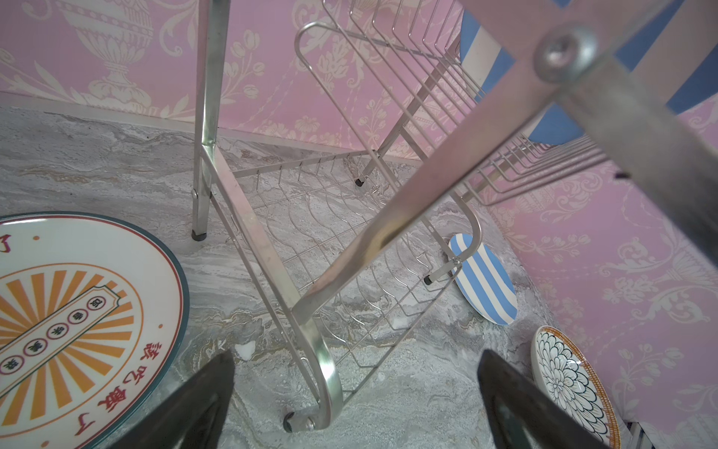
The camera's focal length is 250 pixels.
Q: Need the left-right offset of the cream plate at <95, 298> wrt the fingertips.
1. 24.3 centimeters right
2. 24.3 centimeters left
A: 2.
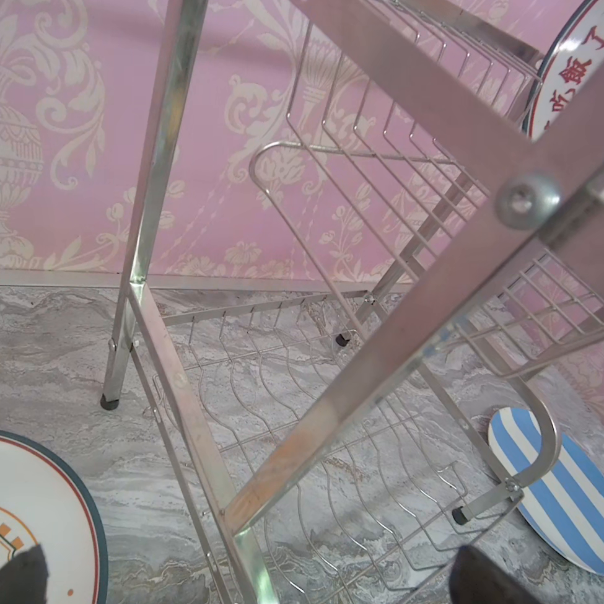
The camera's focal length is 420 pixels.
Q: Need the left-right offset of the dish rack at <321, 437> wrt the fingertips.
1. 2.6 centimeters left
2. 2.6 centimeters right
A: 2.
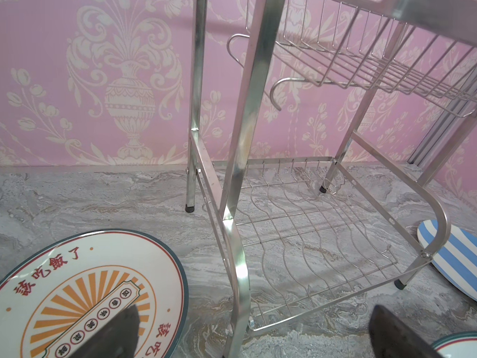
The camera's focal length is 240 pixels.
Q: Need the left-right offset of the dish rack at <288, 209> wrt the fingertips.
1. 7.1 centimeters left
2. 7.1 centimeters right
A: 2.
